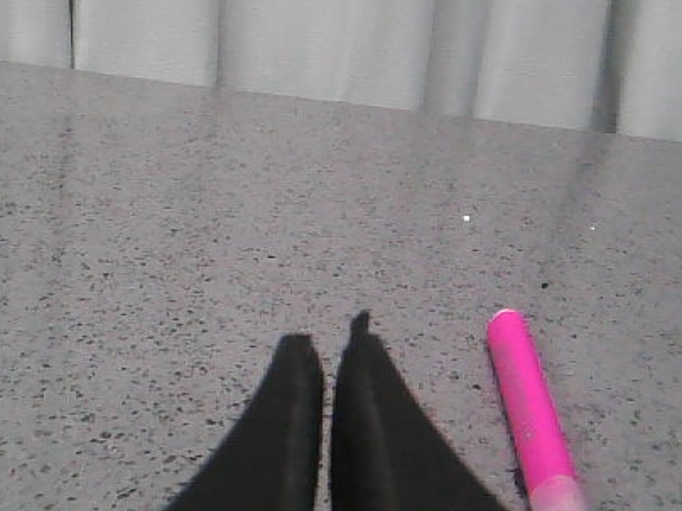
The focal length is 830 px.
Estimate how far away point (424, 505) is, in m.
0.073
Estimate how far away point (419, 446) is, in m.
0.083
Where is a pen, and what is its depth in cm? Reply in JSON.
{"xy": [559, 506], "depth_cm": 23.2}
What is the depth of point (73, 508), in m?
0.223
